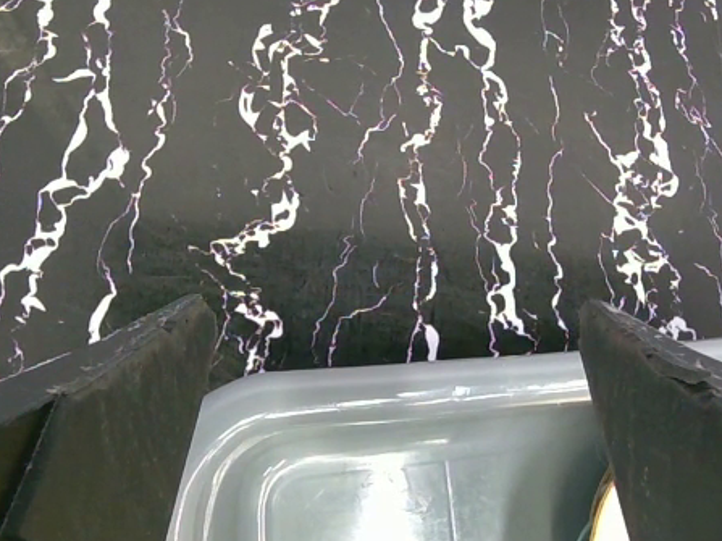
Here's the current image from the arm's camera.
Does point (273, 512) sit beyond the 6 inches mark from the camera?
yes
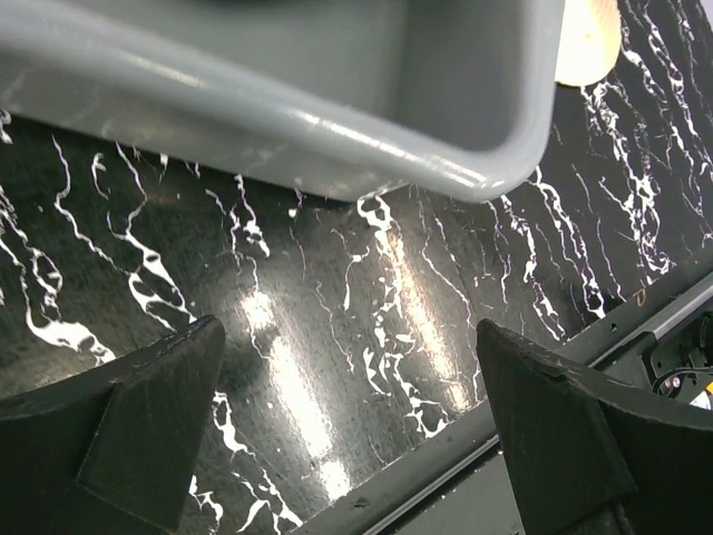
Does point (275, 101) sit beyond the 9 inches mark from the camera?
no
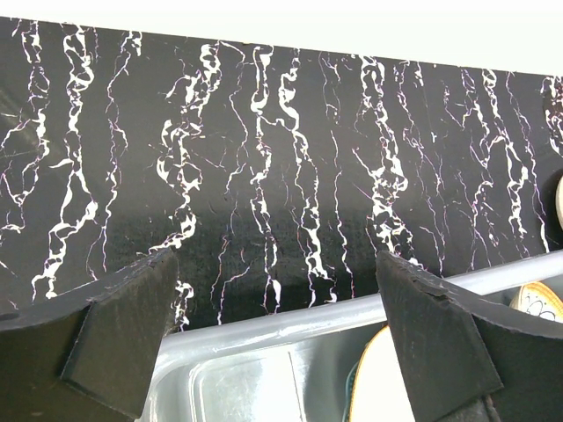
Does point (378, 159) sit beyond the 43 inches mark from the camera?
no
